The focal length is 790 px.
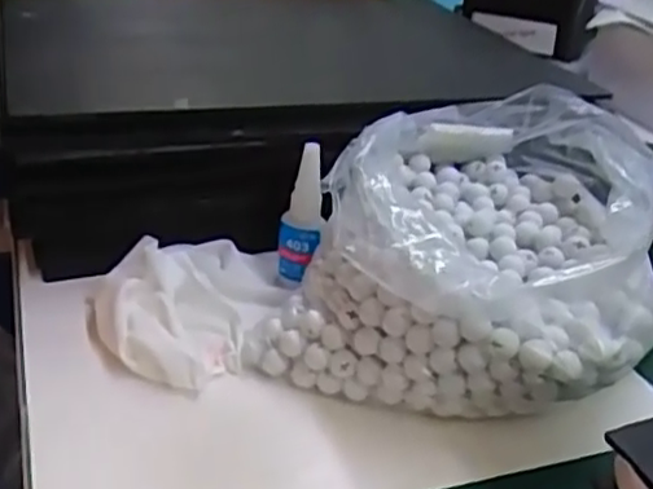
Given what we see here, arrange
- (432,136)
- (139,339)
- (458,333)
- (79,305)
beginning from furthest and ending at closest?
(432,136), (79,305), (139,339), (458,333)

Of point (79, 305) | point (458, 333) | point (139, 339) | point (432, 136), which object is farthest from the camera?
point (432, 136)

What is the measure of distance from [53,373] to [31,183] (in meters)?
0.13

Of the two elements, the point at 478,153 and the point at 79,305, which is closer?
the point at 79,305

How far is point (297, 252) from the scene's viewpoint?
57.4 cm

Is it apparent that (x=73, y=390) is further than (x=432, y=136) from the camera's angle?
No

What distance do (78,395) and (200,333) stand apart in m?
0.08

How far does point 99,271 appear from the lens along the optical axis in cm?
56.6

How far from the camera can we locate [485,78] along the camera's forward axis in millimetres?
877

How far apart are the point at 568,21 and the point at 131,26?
609 millimetres

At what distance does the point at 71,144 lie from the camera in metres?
0.52

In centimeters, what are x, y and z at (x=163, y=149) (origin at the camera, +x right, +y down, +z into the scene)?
(-11.3, -6.6, 54.9)

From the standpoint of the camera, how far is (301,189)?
56.8cm

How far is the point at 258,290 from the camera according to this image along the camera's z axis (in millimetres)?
566

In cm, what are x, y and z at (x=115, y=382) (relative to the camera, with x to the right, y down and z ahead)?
(-12.8, 8.4, 48.1)

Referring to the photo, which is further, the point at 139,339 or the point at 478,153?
the point at 478,153

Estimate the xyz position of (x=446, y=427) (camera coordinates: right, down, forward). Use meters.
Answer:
(0.071, 0.109, 0.471)

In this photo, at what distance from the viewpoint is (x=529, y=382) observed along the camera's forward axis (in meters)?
0.42

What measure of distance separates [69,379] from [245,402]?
0.11 m

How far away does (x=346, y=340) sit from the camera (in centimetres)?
47.0

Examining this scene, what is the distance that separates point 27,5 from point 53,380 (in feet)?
1.29

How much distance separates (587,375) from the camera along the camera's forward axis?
1.370 ft

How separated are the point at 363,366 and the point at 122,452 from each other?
0.15 meters
